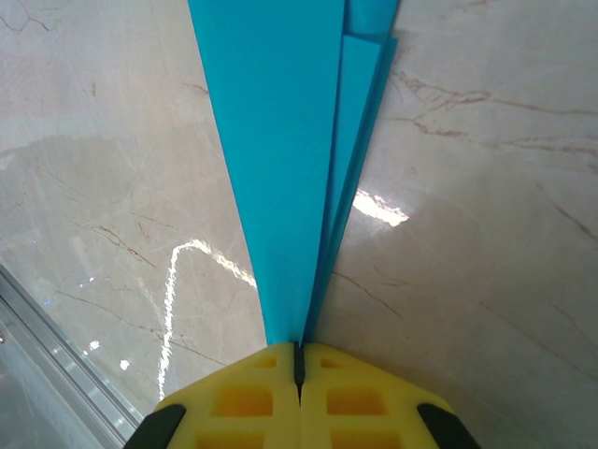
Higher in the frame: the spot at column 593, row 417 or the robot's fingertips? the robot's fingertips
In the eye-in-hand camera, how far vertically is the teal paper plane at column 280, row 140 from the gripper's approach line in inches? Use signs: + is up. 2.2
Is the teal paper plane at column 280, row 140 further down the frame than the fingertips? no
